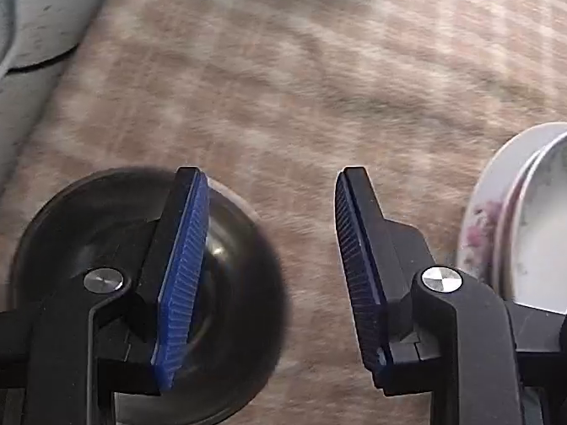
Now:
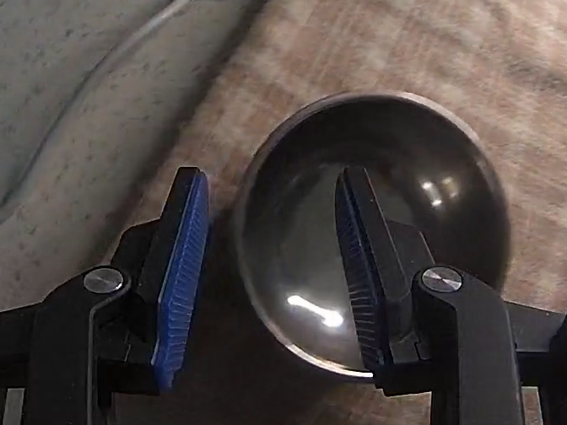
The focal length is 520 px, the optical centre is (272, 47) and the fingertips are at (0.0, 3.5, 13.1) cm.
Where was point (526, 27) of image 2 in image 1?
[343, 53]
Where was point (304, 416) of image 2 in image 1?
out of view
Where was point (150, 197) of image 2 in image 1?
out of view
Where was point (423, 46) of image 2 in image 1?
[224, 94]
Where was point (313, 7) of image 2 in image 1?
[107, 72]
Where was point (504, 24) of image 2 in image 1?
[318, 54]
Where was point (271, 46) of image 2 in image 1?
[65, 120]
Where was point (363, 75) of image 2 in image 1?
[160, 134]
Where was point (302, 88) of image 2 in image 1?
[100, 156]
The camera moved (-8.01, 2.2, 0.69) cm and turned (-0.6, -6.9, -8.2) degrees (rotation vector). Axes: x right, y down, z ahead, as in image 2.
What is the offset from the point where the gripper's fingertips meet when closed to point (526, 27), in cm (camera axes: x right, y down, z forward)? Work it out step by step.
In image 1: (343, 53)
Lens distortion: too large to triangulate
Estimated depth ~ 30.2 cm
Right of the camera ~ 16.1 cm
Down from the camera ~ -1.3 cm
From the fingertips = (right, down, depth) - fingertips = (16.1, -1.3, 30.2) - (0.0, 3.5, 13.1) = (16.1, -4.8, 17.1) cm
If I closed now, would that point be between the fingertips? no
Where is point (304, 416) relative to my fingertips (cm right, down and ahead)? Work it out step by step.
In image 1: out of view, so can't triangulate
Estimated depth ~ 18.9 cm
Right of the camera ~ 1.4 cm
Down from the camera ~ 16.5 cm
From the fingertips = (right, down, depth) - fingertips = (1.4, 16.5, 18.9) - (0.0, 3.5, 13.1) = (1.4, 13.0, 5.8) cm
If I closed now, would that point be between the fingertips? no
